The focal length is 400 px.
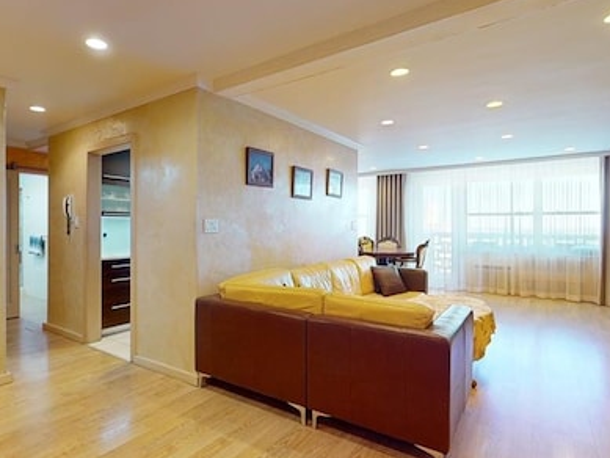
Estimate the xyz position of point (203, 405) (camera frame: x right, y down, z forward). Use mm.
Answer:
(-734, 1240, 2731)

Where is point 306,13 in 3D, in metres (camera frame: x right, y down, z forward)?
(-0.01, -1.18, 2.18)

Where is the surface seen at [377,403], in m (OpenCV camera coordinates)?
(0.38, 0.97, 2.29)

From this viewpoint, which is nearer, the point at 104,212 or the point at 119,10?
the point at 119,10

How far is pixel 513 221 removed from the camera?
24.6 feet

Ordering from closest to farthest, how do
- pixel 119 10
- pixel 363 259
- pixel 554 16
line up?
1. pixel 119 10
2. pixel 554 16
3. pixel 363 259

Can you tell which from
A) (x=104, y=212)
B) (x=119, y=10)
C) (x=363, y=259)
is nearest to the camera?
(x=119, y=10)

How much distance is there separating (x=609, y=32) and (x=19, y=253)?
20.0 feet

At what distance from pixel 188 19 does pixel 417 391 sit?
93.0 inches

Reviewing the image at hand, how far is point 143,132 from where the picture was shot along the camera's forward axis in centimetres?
335

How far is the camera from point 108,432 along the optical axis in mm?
2282

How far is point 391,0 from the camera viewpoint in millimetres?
2121

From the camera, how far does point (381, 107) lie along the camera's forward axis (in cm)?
397

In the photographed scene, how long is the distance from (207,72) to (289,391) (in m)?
2.35

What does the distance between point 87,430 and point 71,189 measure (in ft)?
8.89

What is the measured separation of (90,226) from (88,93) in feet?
4.58

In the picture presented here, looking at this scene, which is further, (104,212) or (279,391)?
(104,212)

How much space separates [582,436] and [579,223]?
17.6 feet

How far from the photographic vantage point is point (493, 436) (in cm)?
256

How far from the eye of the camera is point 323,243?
491cm

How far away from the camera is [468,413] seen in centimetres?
286

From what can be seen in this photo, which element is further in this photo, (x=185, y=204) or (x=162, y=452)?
(x=185, y=204)

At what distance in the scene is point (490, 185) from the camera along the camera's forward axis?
7666 millimetres
